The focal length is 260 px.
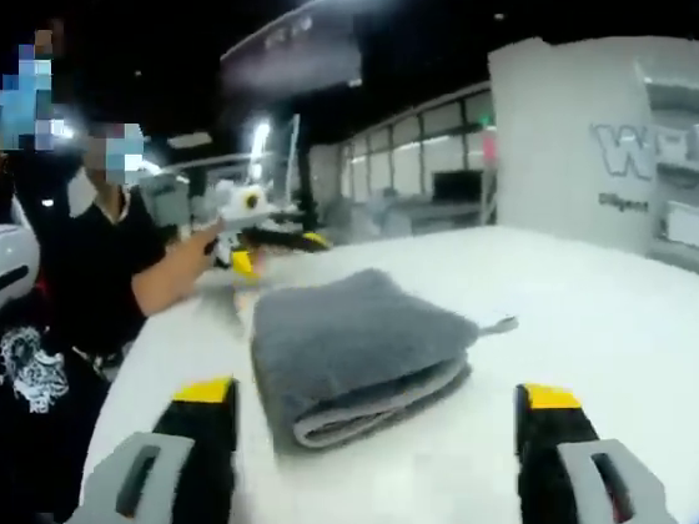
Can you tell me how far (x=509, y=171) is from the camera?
7.268ft

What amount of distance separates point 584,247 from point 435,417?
0.843 m

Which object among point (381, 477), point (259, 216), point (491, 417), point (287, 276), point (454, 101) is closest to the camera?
point (381, 477)

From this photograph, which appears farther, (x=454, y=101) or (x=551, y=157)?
(x=454, y=101)

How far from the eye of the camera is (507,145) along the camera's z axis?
7.076 feet

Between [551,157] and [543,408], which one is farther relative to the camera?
[551,157]

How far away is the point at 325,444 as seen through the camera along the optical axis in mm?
139

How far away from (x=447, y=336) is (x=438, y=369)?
0.030 meters

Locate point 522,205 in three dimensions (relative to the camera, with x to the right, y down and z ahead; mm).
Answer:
(1718, -582, 2201)

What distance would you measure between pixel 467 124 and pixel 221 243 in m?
3.965

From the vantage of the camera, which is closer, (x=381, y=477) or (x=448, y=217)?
(x=381, y=477)

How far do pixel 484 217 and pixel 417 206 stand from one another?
2.763ft

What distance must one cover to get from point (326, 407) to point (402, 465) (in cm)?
6.4

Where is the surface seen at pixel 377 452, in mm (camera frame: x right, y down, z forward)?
(16, 128, 143)

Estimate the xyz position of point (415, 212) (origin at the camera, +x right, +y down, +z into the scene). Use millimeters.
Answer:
(573, -436, 2252)

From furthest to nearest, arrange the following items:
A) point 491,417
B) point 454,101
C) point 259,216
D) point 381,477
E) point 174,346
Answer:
1. point 454,101
2. point 259,216
3. point 174,346
4. point 491,417
5. point 381,477

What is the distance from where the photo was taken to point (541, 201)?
2031mm

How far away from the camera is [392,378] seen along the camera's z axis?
0.158m

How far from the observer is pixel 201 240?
1.339 ft

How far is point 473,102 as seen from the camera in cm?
301.0

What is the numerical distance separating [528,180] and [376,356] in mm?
2723

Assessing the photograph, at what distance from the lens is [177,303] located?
423 millimetres

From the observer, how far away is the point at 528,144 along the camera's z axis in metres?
1.963
